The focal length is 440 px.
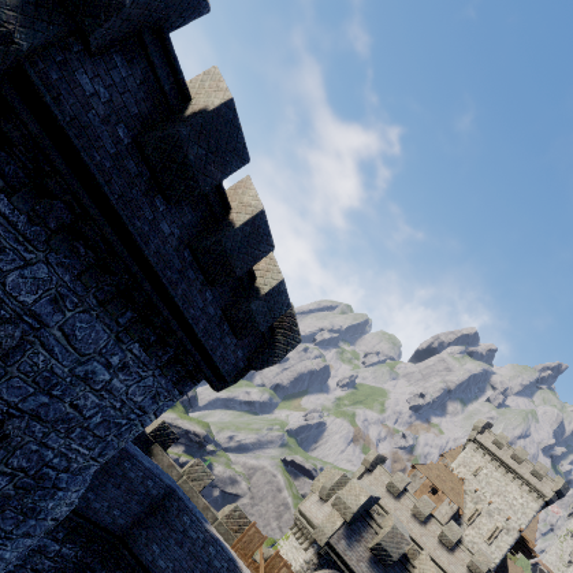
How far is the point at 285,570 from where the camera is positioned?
20.8m

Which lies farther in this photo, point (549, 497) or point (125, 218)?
point (549, 497)

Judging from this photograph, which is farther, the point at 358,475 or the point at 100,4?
the point at 358,475

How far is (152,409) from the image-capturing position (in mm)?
12608

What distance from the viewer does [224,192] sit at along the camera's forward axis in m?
9.51

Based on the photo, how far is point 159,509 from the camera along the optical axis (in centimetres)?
1713

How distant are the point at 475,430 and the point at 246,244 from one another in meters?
54.2

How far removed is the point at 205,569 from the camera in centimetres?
1683

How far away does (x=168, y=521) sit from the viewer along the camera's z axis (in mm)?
17065

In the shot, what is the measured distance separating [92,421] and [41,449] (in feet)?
4.05

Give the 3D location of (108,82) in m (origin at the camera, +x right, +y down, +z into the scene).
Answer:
(-2.68, -3.05, 6.85)

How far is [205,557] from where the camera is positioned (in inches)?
667

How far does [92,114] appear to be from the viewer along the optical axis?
693cm

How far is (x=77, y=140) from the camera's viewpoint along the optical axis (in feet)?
22.8

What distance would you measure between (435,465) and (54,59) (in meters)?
56.1

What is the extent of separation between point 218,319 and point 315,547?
16.8 m

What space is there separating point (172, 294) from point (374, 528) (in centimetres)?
1895

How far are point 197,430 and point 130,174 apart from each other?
74.0m

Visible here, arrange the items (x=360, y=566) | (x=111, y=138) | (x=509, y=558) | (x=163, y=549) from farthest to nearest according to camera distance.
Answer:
(x=509, y=558) > (x=360, y=566) > (x=163, y=549) > (x=111, y=138)

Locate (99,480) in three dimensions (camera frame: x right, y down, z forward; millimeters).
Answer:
(-6551, 6815, 15103)

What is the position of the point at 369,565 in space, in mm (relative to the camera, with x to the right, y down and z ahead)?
(4317, 14471, 21793)

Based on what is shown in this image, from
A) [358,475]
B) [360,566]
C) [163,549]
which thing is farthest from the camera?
[358,475]

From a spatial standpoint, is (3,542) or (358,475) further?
(358,475)
